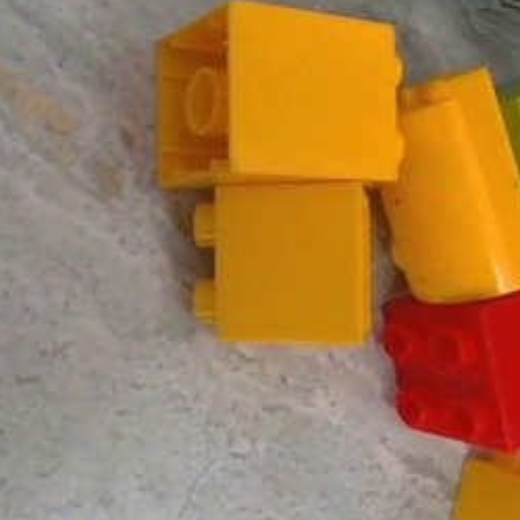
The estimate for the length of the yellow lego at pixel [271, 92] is 4.9 cm.
